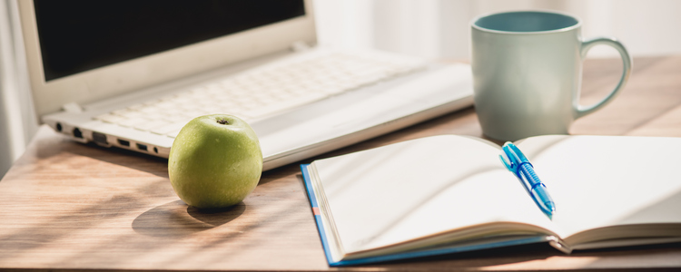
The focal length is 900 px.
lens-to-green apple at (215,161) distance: 60 cm
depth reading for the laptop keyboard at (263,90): 82 cm
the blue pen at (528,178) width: 1 cm
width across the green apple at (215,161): 7 cm
